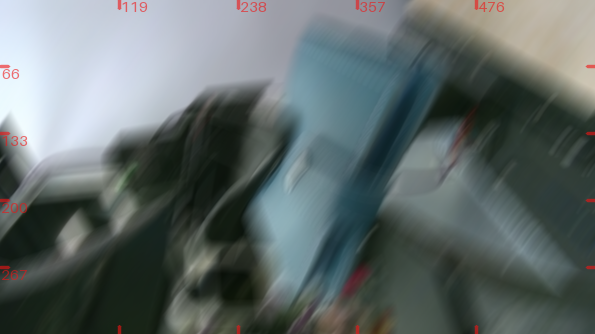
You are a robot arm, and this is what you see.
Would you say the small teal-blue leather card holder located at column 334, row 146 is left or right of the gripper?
right

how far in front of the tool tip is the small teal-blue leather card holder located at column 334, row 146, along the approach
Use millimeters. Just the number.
10

